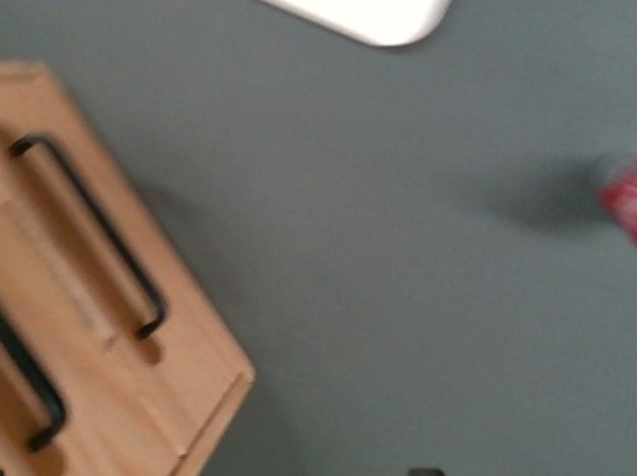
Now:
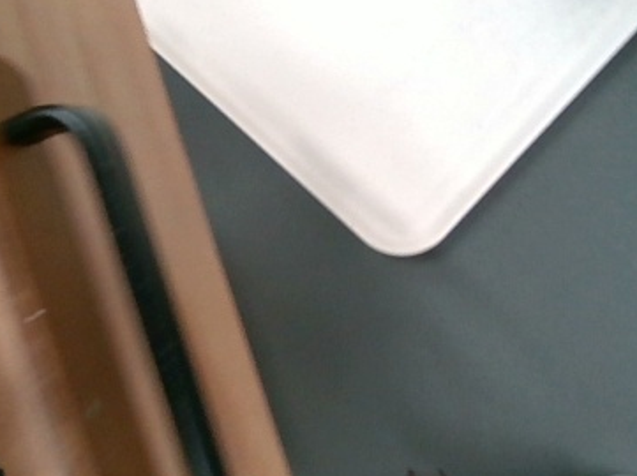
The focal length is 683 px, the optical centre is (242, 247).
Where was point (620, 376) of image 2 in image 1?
[598, 84]
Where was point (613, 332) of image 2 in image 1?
[584, 52]
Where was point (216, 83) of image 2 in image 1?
out of view
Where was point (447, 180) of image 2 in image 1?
out of view
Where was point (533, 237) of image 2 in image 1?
out of view
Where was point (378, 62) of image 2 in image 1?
out of view
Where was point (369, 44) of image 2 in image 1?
out of view
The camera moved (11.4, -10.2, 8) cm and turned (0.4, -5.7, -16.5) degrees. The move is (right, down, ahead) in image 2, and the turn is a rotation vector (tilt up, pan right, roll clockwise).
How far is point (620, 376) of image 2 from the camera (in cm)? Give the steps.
Same point in image 1: (598, 84)
Lens distortion: small
Corrected for the turn = (598, 84) rotated by (-0.4, 5.7, 16.5) degrees = (722, 203)
Disparity in y = 203 - 376 = -173 px
Pixels from centre = 203 - 247 = -44 px
Depth = (focal length * move down - pixels from centre * move ahead) / disparity = (683 * (-10.2) - (-44) * 8) / (-173) = (-6966.6 - (-352)) / (-173) = -6614.6 / (-173) = 38.2 cm
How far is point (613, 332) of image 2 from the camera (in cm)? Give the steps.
Same point in image 1: (584, 52)
Lens distortion: small
Corrected for the turn = (584, 52) rotated by (-0.4, 5.7, 16.5) degrees = (717, 167)
Disparity in y = 167 - 332 = -165 px
Pixels from centre = 167 - 247 = -80 px
Depth = (focal length * move down - pixels from centre * move ahead) / disparity = (683 * (-10.2) - (-80) * 8) / (-165) = (-6966.6 - (-640)) / (-165) = -6326.6 / (-165) = 38.3 cm
